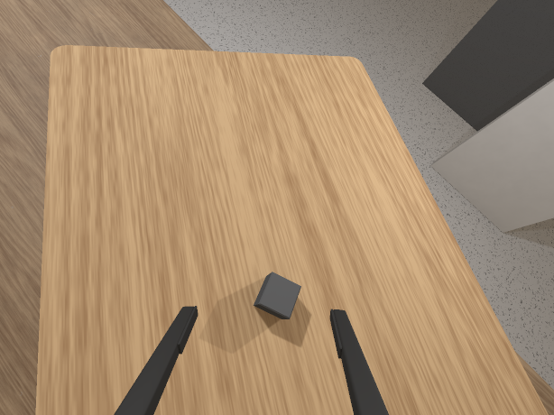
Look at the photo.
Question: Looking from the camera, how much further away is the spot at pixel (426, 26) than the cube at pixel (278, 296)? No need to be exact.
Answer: 185 cm

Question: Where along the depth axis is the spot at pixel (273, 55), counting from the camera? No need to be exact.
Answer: 39 cm

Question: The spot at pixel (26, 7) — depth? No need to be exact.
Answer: 31 cm

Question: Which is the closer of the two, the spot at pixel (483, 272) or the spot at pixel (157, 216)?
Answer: the spot at pixel (157, 216)

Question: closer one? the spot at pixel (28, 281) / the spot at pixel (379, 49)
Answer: the spot at pixel (28, 281)

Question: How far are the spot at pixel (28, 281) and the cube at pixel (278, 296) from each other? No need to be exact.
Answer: 20 cm

